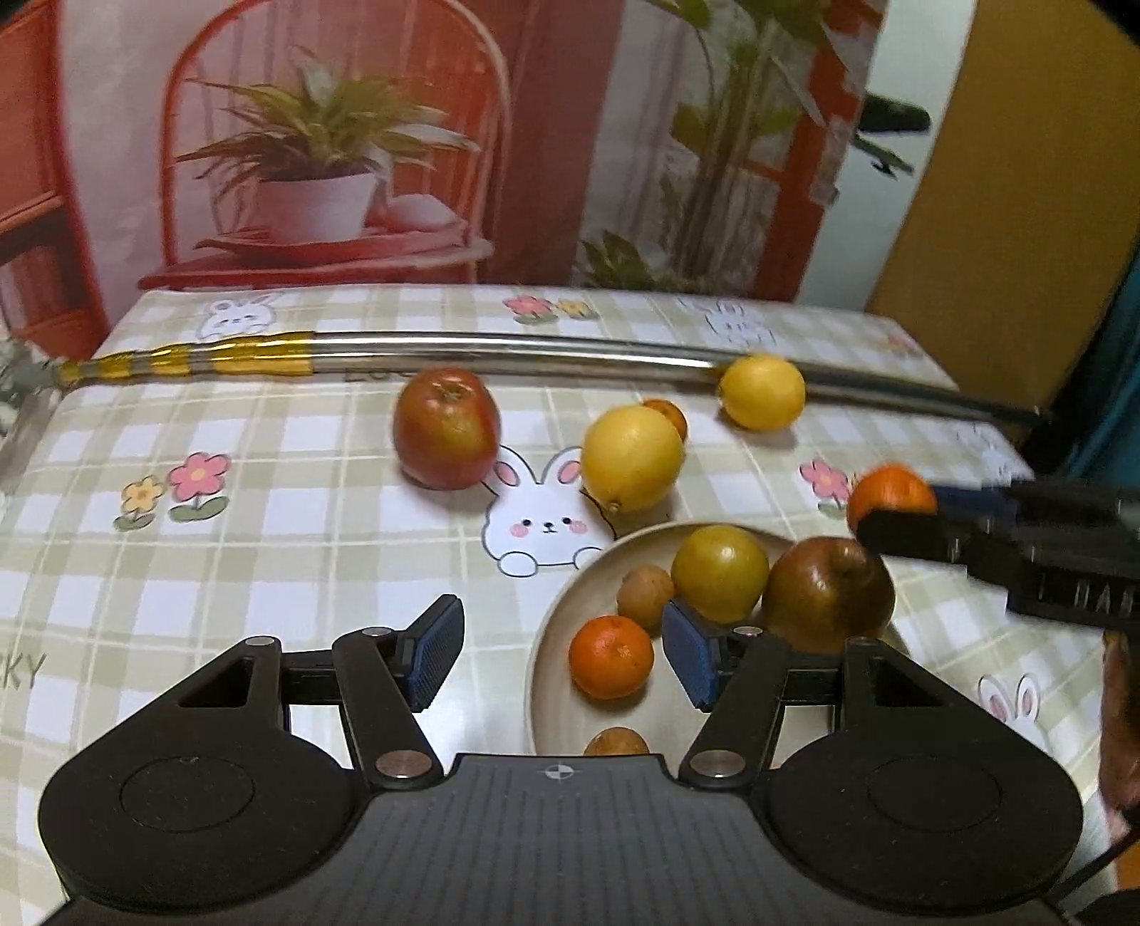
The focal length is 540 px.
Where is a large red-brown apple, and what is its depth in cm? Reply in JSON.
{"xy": [445, 419], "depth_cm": 25.7}
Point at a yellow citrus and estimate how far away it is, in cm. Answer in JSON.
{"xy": [762, 390], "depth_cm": 34.0}
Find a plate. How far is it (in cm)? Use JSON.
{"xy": [563, 718], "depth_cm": 20.5}
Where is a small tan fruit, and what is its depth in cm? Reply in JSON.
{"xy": [647, 586], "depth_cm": 23.4}
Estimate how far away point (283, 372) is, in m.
0.329
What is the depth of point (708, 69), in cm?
49.2
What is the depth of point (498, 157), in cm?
54.1
